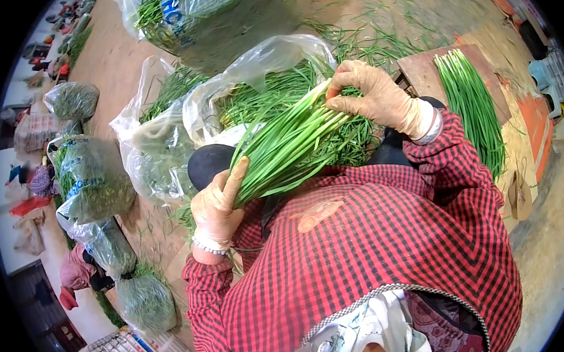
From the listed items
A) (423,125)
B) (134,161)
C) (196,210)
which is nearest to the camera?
(423,125)

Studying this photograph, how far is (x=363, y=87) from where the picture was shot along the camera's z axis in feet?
0.698

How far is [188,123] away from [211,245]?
1.598 ft

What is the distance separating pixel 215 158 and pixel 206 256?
0.738 feet

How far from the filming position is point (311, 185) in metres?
0.403

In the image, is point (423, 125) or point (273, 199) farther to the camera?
point (273, 199)

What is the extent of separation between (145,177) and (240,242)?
0.430 meters

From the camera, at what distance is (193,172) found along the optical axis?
1.378 ft

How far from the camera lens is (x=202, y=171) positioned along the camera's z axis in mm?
416

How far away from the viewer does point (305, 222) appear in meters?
0.269

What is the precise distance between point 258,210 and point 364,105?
1.004 ft

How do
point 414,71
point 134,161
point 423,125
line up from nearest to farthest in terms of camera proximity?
1. point 423,125
2. point 414,71
3. point 134,161

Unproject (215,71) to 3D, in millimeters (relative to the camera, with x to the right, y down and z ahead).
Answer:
(-294, -459, 727)

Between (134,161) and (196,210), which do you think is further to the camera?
(134,161)

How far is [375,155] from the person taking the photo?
17.36 inches

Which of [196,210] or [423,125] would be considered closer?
[423,125]

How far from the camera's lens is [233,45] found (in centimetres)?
63.3

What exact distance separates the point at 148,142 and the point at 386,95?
29.57 inches

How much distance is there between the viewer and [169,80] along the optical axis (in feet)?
2.804

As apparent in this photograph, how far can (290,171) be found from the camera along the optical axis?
0.317 meters

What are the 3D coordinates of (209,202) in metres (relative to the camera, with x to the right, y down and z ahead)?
(-0.113, 0.040, 0.285)

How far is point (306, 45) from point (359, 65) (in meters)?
0.525

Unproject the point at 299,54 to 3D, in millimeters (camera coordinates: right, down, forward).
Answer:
(66, -497, 675)
